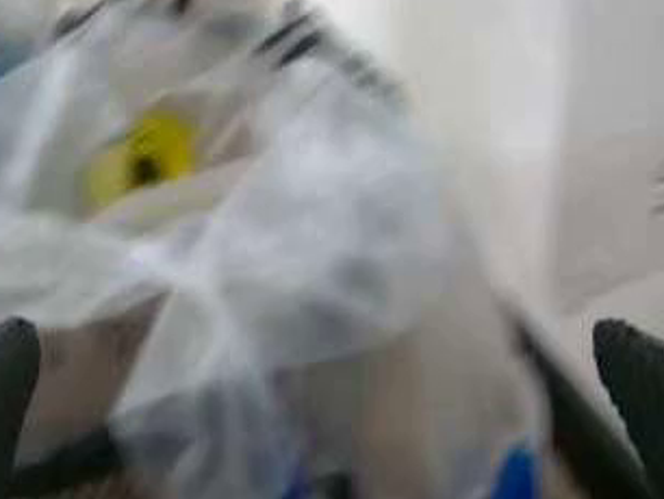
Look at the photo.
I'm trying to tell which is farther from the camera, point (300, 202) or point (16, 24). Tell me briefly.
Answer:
Checking point (300, 202) against point (16, 24), the farther from the camera turns out to be point (16, 24).
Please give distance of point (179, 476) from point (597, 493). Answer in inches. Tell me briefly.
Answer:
As the crow flies, point (179, 476) to point (597, 493) is 15.5 in.
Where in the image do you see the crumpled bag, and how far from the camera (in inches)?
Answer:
(205, 287), 6.0 in
